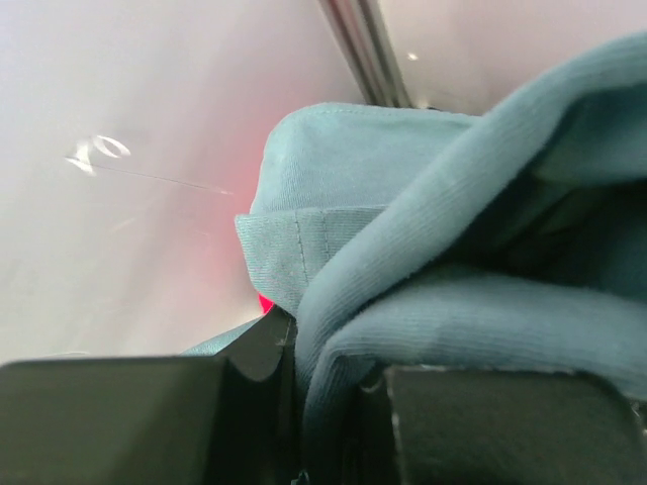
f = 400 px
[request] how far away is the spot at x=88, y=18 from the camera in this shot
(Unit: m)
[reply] Roughly 0.173 meters from the viewpoint.
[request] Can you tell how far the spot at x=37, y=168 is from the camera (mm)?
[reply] Approximately 184 millimeters.
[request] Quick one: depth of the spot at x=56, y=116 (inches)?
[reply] That's 7.1 inches.
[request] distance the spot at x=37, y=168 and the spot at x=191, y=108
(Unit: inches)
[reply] Somewhere around 3.6 inches.
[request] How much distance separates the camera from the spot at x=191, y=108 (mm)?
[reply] It's about 240 millimeters away.
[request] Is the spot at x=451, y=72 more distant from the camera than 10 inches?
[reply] Yep.
